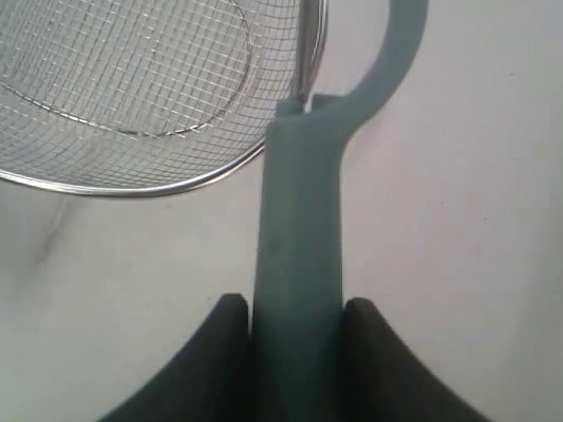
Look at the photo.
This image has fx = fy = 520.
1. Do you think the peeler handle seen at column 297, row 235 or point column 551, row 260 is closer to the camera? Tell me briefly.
the peeler handle seen at column 297, row 235
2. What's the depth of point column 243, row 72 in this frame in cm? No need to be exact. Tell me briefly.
The depth is 33 cm.
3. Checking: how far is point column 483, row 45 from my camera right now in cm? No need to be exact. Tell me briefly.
The depth is 32 cm.
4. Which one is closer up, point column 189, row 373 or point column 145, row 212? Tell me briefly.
That's point column 189, row 373.
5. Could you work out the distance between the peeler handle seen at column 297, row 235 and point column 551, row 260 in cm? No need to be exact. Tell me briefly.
About 25 cm.
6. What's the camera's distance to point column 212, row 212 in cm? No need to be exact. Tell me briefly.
Approximately 33 cm.
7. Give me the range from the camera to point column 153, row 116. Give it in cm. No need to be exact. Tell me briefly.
It's roughly 33 cm from the lens.
